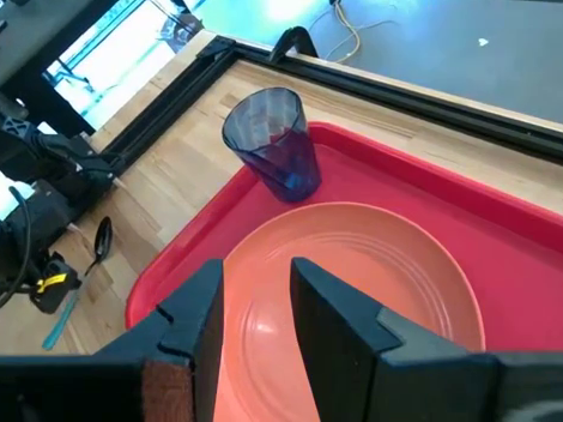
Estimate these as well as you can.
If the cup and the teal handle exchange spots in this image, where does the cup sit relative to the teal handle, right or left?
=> left
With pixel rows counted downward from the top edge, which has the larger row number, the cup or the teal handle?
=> the teal handle
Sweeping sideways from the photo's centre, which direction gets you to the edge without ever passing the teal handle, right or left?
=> right
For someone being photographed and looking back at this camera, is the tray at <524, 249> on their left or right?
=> left
